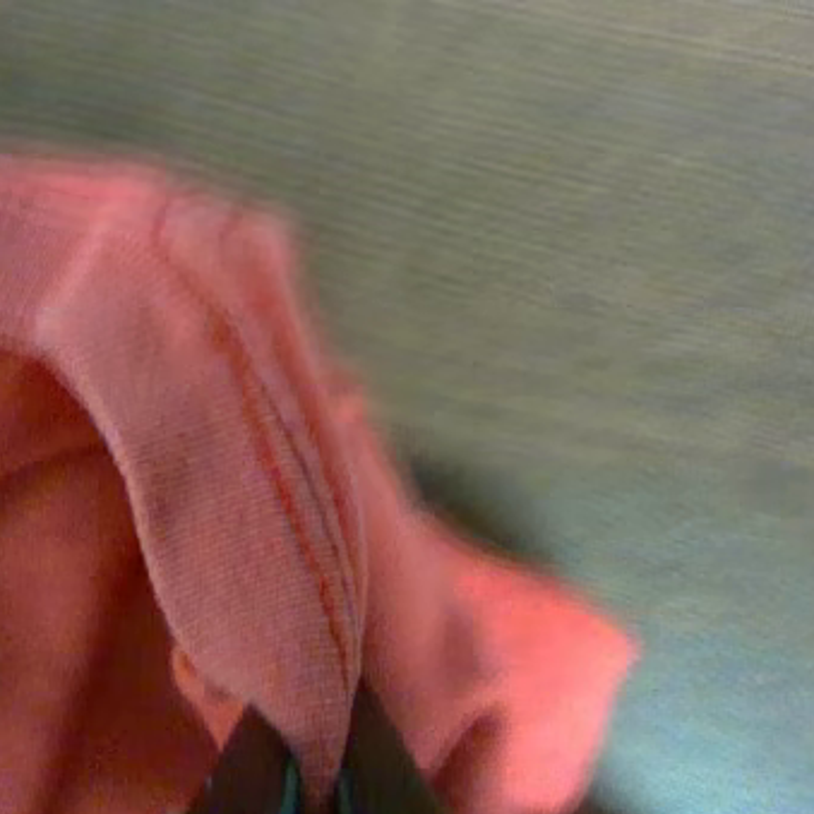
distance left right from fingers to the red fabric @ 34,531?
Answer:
44 mm left.
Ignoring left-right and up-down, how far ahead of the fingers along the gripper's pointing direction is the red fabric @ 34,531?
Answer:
About 33 mm.
